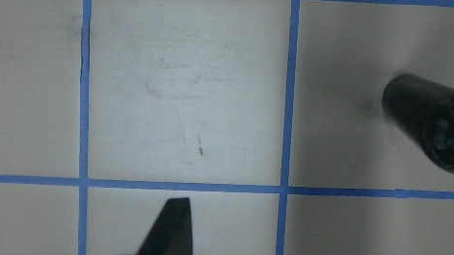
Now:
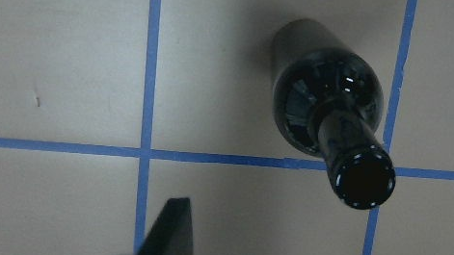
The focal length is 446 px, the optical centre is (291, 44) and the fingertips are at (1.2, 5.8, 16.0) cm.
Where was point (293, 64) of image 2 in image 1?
[432, 108]
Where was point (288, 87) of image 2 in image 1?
[433, 124]
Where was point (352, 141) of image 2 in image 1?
out of view
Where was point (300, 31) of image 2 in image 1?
[410, 83]
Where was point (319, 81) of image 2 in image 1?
out of view
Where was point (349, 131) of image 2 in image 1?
out of view
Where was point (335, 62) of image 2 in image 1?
out of view
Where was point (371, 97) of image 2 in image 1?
out of view
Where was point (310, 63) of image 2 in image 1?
[447, 106]
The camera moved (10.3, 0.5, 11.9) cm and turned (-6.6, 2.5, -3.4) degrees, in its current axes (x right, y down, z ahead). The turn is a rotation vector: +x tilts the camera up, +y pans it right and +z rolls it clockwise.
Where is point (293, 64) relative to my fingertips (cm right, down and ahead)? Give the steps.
Match in image 1: (432, 108)
Lens distortion: small
Without the rotation = (432, 108) rotated by (6.6, -2.5, 3.4) degrees = (407, 63)
Disparity in x = 407 − 293 = 114 px
Pixels from centre = 407 − 291 = 116 px
Depth = (focal length × move right − pixels from centre × move ahead) ÷ disparity = (446 × 10.3 − 116 × 11.9) ÷ 114 = (4593.8 − 1380.4) ÷ 114 = 3213.4 ÷ 114 = 28.2 cm
Right of the camera = (x − centre x) × depth ÷ focal length = (293 − 291) × 28.2 ÷ 446 = 0.1 cm
Down from the camera = (y − centre y) × depth ÷ focal length = (64 − 44) × 28.2 ÷ 446 = 1.3 cm
Offset = (right, down, depth) − fingertips = (0.1, 1.3, 28.2) − (1.2, 5.8, 16.0) = (-1.1, -4.5, 12.2) cm
Between the fingers? no
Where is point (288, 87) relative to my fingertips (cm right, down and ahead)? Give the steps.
Match in image 1: (433, 124)
Lens distortion: small
Without the rotation = (433, 124) rotated by (6.6, -2.5, 3.4) degrees = (407, 79)
Disparity in x = 407 − 288 = 119 px
Pixels from centre = 407 − 291 = 116 px
Depth = (focal length × move right − pixels from centre × move ahead) ÷ disparity = (446 × 10.3 − 116 × 11.9) ÷ 119 = (4593.8 − 1380.4) ÷ 119 = 3213.4 ÷ 119 = 27.0 cm
Right of the camera = (x − centre x) × depth ÷ focal length = (288 − 291) × 27.0 ÷ 446 = -0.2 cm
Down from the camera = (y − centre y) × depth ÷ focal length = (87 − 44) × 27.0 ÷ 446 = 2.6 cm
Offset = (right, down, depth) − fingertips = (-0.2, 2.6, 27.0) − (1.2, 5.8, 16.0) = (-1.4, -3.2, 11.0) cm
Between the fingers? no
